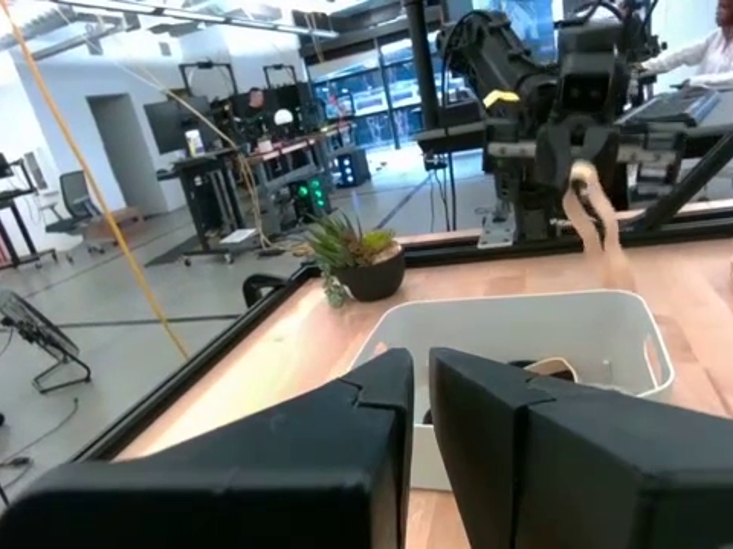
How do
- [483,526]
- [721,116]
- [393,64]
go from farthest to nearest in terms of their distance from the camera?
1. [393,64]
2. [721,116]
3. [483,526]

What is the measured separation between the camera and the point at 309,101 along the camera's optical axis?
4683 mm

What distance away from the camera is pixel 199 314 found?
3414 millimetres

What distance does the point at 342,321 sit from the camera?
63.0cm

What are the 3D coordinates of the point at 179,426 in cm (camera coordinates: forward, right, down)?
(47.7, -18.2, 14.8)

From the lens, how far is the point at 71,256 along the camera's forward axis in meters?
5.42

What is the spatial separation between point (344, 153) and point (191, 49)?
192.5 centimetres

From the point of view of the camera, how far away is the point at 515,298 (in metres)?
0.39

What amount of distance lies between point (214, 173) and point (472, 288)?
13.865ft

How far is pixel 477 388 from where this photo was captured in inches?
2.81

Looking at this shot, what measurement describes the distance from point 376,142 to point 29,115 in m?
3.59

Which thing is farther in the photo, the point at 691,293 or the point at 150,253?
the point at 150,253

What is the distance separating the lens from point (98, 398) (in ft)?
8.40

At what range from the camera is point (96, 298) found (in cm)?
435.6

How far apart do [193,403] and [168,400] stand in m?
0.03

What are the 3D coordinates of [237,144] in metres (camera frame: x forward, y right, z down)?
(4.341, -1.131, -1.143)

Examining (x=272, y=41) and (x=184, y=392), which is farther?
(x=272, y=41)
